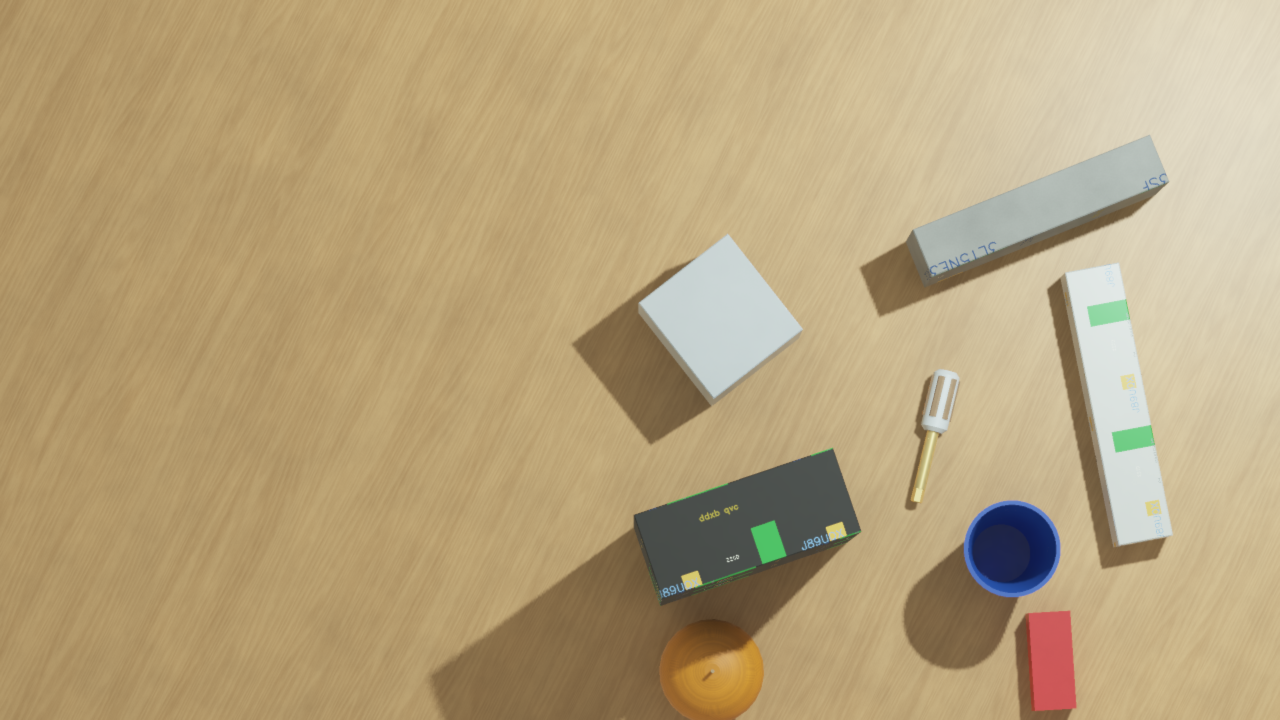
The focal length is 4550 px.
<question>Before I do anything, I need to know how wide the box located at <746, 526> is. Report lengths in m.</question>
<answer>0.06</answer>
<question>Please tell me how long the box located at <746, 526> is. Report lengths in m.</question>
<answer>0.15</answer>
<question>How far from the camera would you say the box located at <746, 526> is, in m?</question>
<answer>3.11</answer>
